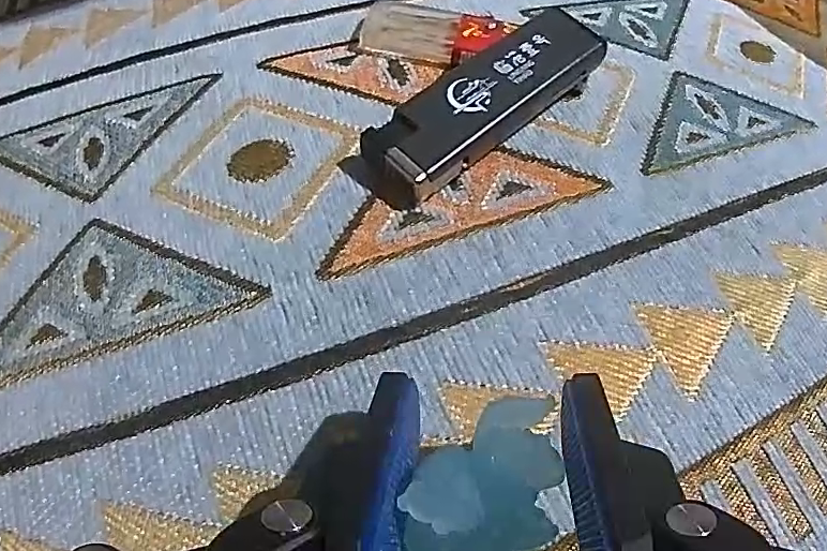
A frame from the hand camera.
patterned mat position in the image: <85, 281>
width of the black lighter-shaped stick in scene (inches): 1.0
